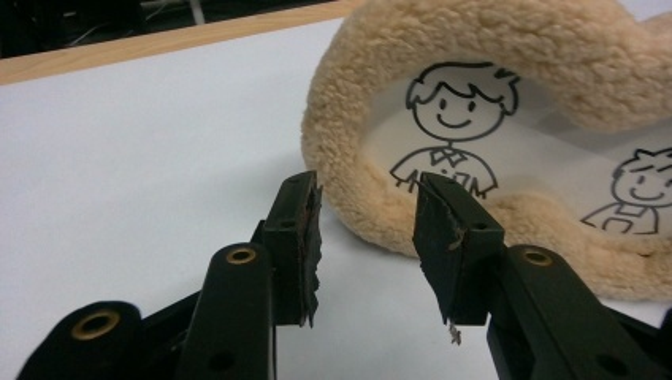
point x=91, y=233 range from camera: 0.183 m
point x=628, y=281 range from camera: 0.156 m
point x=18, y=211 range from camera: 0.191 m
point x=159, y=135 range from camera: 0.236 m
